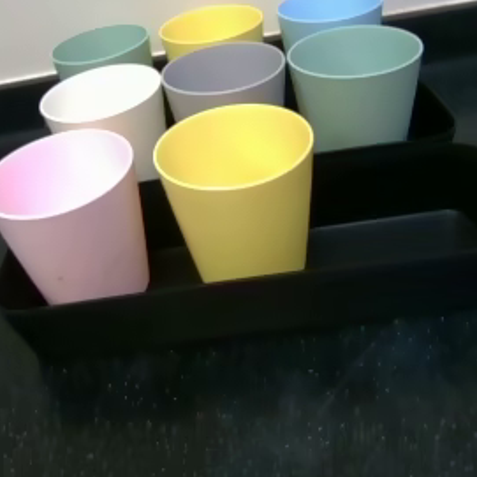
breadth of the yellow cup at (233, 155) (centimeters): 6.2
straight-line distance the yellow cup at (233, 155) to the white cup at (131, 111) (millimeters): 65
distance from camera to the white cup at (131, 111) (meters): 0.322
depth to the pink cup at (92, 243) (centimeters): 26.2
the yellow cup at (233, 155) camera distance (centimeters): 30.0
